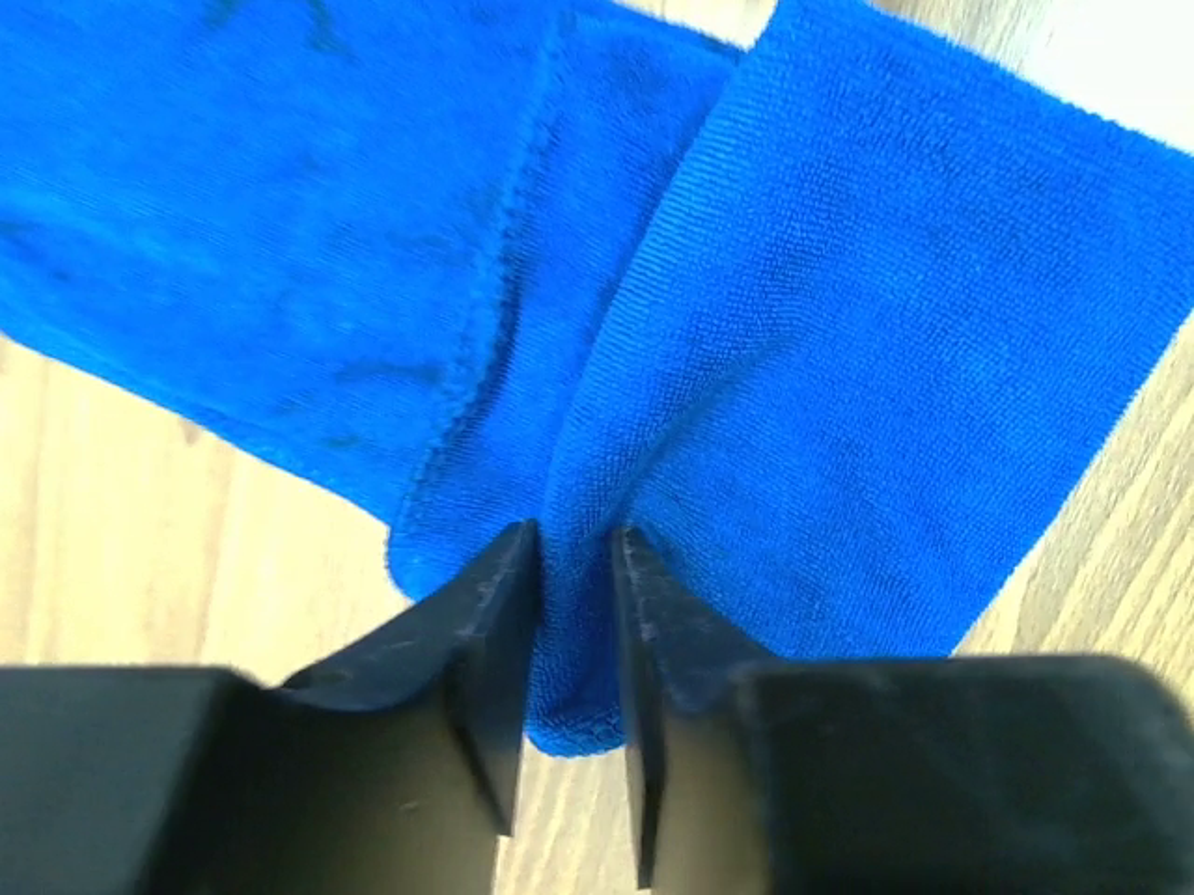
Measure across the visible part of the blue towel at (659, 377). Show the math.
True size ≈ 23.6 cm
Edges: (107, 377), (1144, 377)
Size in the image = 1144 - 107 = 1037 px
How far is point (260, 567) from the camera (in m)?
0.198
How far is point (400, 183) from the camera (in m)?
0.159
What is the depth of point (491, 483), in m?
0.169
